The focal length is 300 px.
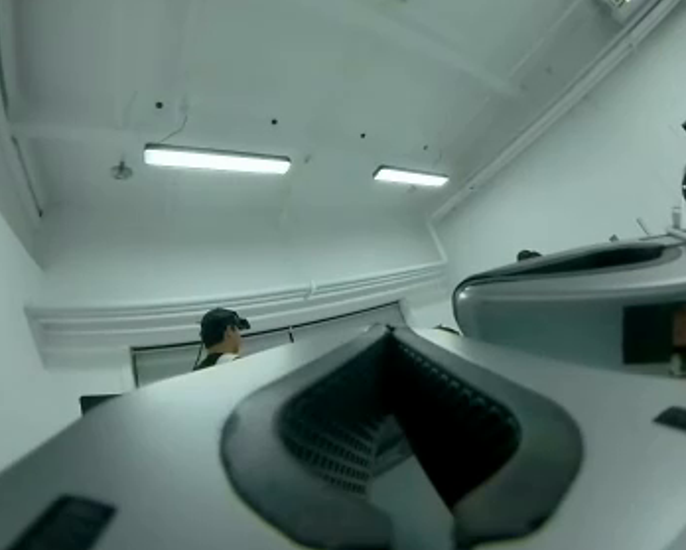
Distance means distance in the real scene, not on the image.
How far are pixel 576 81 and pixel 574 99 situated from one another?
0.218m

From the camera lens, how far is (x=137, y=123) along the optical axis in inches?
82.75

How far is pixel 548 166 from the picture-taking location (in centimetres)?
301.2

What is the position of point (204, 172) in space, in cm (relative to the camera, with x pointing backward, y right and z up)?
(-285.9, -146.5, 99.1)

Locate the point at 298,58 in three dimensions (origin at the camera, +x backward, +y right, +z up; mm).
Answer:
(-2008, -413, 1731)

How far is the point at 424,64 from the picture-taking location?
2.332 meters

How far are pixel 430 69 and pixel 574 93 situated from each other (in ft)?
6.016

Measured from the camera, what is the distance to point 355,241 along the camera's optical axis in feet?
13.357

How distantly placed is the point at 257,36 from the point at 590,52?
364.4cm

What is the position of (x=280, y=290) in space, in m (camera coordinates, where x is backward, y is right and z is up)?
(-3.179, -0.643, -0.173)

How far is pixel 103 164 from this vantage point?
7.670 ft

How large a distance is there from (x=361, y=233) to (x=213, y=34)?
302.4 centimetres

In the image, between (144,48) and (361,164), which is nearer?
(144,48)

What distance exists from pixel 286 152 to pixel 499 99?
110.20 inches

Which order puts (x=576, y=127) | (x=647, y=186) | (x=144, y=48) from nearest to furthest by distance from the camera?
(x=144, y=48) < (x=647, y=186) < (x=576, y=127)

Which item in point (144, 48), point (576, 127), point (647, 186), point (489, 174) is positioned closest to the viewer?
point (144, 48)

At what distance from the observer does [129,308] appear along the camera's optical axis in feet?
8.085

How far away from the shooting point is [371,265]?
4.025m

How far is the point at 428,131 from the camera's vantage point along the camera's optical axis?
327.4cm

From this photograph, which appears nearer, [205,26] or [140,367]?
[205,26]

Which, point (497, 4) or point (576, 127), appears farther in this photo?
point (576, 127)

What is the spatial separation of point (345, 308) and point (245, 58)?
2911mm

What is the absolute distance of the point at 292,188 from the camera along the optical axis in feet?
11.484
